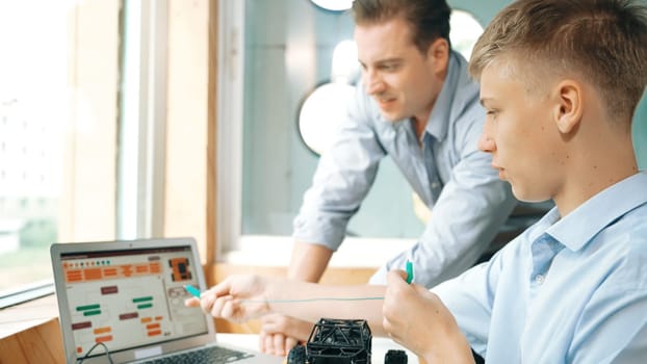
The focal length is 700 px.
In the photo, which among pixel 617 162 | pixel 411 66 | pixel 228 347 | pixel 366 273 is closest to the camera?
pixel 617 162

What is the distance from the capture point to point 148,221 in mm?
2109

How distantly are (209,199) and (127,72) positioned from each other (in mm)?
473

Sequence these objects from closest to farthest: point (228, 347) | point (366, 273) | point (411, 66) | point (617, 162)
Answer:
1. point (617, 162)
2. point (228, 347)
3. point (411, 66)
4. point (366, 273)

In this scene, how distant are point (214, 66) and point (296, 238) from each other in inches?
29.6

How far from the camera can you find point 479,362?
133 cm

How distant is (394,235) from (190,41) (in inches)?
35.1

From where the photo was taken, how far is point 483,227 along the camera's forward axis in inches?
59.7

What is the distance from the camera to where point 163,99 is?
2160 mm

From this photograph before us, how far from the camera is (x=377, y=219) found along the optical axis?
7.39ft

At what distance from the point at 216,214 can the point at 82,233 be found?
1.92 feet

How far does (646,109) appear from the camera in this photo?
2021 mm

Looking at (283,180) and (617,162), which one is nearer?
(617,162)

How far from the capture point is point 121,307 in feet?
4.09

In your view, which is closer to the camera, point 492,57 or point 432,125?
point 492,57

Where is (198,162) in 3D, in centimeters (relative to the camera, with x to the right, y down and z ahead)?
(-39, -6, 219)

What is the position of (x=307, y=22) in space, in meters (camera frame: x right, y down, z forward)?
(-0.05, -0.53, 2.29)

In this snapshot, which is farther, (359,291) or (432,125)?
(432,125)

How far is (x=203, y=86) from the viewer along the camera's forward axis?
2178 mm

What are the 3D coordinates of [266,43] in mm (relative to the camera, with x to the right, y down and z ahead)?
(-190, -465, 2332)

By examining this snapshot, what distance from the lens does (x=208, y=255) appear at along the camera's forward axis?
221cm

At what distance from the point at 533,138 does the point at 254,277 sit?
0.68 meters

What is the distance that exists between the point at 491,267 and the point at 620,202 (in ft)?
1.04
